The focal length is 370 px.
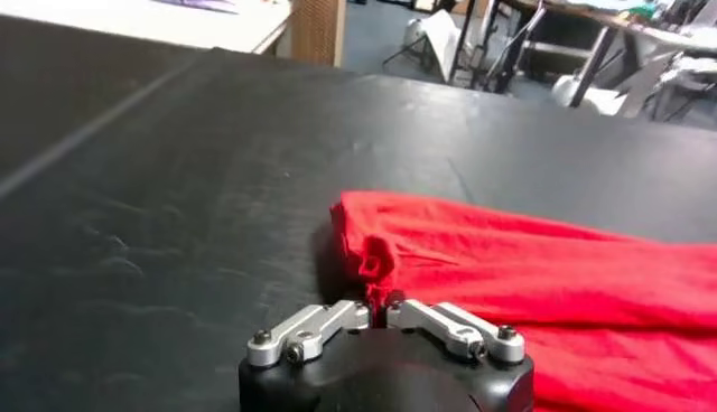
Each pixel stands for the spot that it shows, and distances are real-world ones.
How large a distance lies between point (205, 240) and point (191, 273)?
0.098ft

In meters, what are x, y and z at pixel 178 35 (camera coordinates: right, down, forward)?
(-0.291, -0.277, 0.589)

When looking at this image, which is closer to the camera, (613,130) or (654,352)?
(654,352)

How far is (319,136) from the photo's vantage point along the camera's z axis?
380mm

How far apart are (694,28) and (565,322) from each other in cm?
179.3

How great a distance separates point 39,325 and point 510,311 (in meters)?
0.263

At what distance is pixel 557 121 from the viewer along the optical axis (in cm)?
50.8

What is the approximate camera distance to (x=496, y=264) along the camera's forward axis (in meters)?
0.243

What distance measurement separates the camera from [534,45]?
3.526m

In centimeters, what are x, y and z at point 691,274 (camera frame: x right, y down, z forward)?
(23.9, 4.9, 26.2)

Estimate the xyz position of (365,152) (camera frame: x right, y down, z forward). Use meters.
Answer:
(0.007, -0.054, 0.366)

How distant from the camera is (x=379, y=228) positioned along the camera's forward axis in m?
0.253

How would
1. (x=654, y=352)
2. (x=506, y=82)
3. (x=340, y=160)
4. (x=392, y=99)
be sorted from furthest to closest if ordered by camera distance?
(x=506, y=82) → (x=392, y=99) → (x=340, y=160) → (x=654, y=352)

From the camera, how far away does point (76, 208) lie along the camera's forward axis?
25.2 cm

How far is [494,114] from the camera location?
1.621 ft

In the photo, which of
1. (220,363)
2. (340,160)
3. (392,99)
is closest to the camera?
(220,363)

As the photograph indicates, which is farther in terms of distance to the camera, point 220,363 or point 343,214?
point 343,214

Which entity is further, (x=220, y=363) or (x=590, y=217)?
(x=590, y=217)

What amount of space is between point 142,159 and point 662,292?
15.45 inches

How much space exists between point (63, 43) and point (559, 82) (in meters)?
3.080

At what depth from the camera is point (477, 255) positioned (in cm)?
25.6

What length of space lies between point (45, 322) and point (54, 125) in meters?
0.228

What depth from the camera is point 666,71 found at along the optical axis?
1.739m
